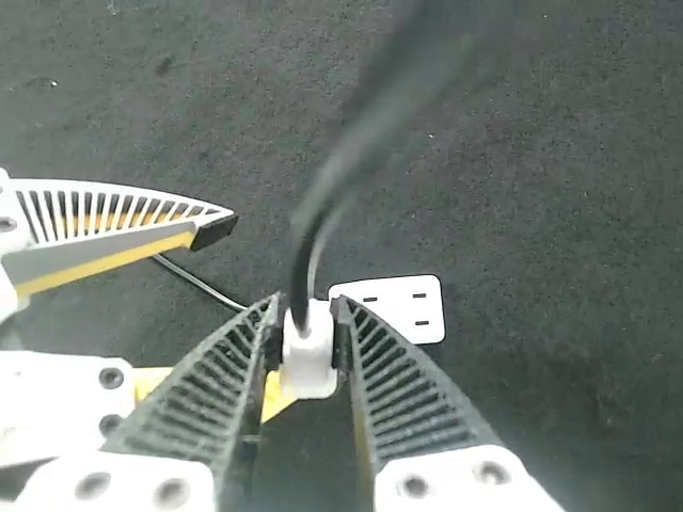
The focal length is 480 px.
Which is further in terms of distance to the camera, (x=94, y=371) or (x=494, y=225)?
(x=494, y=225)

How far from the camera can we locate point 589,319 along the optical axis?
21.9 cm

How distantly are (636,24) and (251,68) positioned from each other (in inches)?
7.90

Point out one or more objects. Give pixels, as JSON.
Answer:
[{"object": "cable", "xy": [352, 128]}]

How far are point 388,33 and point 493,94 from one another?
65 mm

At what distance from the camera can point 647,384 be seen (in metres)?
0.21

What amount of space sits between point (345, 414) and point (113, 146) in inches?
7.21

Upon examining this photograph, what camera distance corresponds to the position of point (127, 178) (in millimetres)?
255

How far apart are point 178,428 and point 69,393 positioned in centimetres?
3.2

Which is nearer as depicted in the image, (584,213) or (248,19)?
(584,213)

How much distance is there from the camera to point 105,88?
26.9cm

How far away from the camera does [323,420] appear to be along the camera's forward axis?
22.0 cm

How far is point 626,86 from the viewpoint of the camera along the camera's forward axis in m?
0.24

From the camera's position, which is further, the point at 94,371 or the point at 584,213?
the point at 584,213

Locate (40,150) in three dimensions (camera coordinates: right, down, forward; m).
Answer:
(-0.160, -0.053, 0.264)

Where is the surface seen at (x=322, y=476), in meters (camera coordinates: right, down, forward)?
(-0.006, 0.101, 0.215)

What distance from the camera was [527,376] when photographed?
0.22 metres

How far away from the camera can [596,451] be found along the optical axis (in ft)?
0.68
